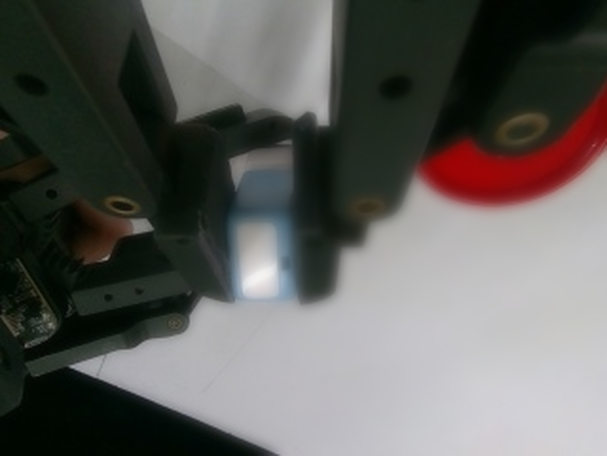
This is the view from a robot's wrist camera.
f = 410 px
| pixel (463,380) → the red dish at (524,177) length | 7 inches |
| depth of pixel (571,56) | 2 inches |
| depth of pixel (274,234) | 4 inches |
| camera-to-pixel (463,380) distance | 11 inches |
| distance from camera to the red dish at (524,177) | 7 inches |
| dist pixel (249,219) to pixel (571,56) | 3 inches |
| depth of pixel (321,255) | 4 inches |
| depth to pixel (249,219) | 4 inches |
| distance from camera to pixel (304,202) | 3 inches |
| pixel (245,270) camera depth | 4 inches |
